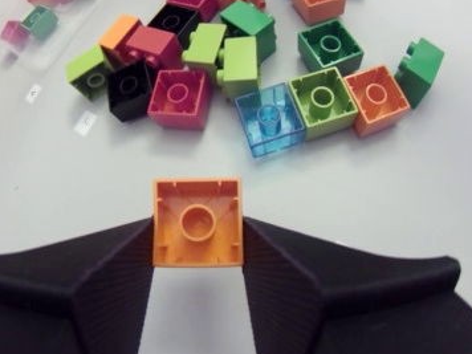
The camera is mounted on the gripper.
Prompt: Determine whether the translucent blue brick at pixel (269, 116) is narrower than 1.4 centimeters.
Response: no

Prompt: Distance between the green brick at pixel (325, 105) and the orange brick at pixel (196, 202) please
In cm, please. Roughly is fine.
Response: 10 centimeters

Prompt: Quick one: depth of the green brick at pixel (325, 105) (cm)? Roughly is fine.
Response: 16 centimeters

